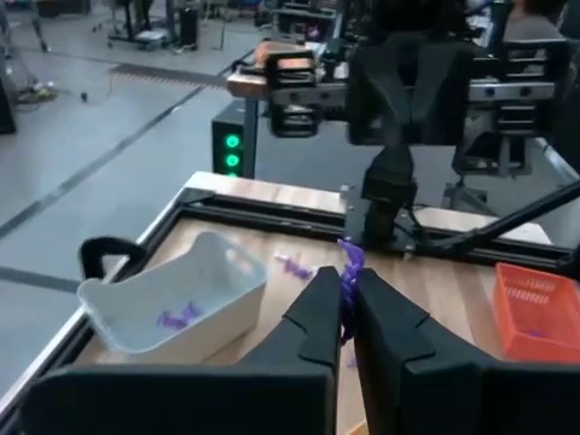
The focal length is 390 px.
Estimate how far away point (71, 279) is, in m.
1.735
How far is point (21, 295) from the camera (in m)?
1.630
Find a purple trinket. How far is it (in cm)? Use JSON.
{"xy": [351, 276], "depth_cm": 9.7}
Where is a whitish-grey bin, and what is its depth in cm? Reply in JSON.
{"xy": [169, 296], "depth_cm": 53.5}
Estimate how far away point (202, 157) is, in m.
2.925
